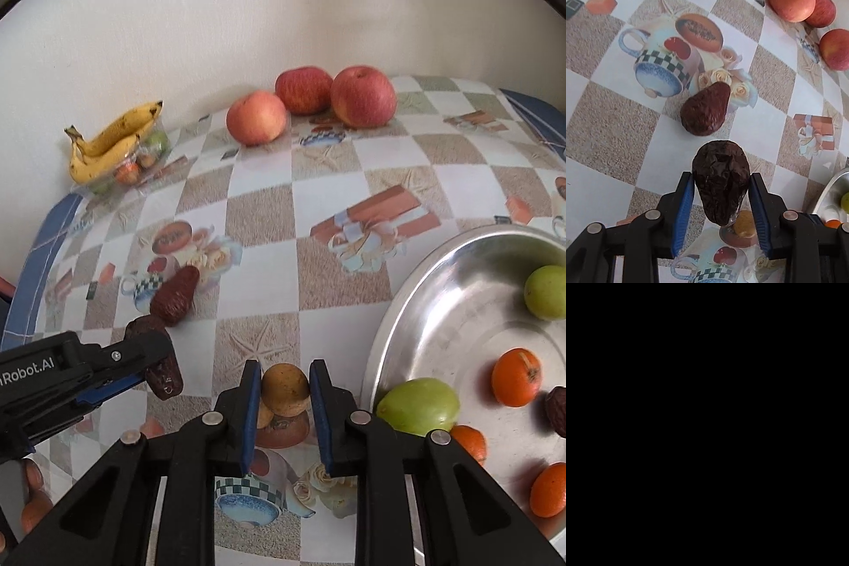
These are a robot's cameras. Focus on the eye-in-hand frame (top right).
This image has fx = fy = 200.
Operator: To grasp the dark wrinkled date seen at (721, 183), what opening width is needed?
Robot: 3.2 cm
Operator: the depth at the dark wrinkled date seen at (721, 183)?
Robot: 10.5 cm
